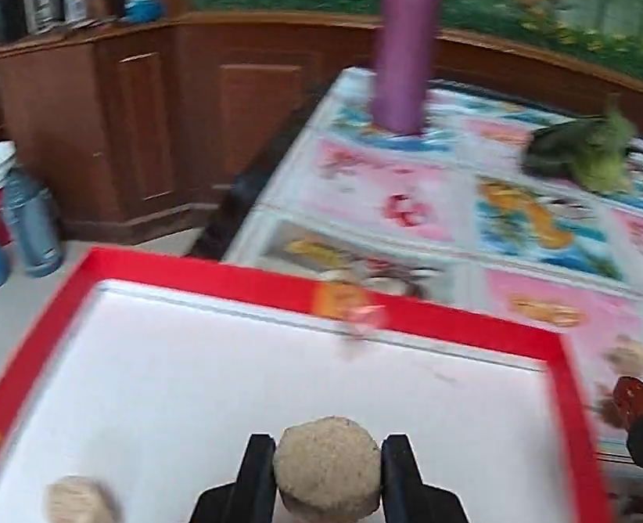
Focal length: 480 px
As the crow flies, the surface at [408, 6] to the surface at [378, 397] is fifteen inches.
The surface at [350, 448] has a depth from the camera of four inches.
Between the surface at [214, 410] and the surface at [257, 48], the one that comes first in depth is the surface at [214, 410].
